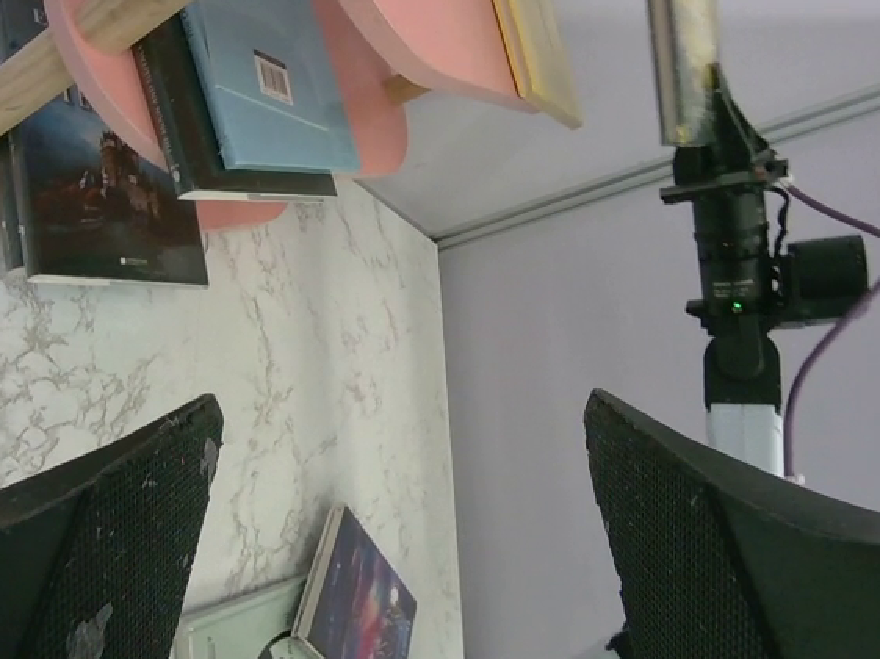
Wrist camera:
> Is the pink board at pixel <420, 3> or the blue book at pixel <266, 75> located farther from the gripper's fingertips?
blue book
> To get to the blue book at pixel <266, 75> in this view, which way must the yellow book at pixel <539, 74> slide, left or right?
left
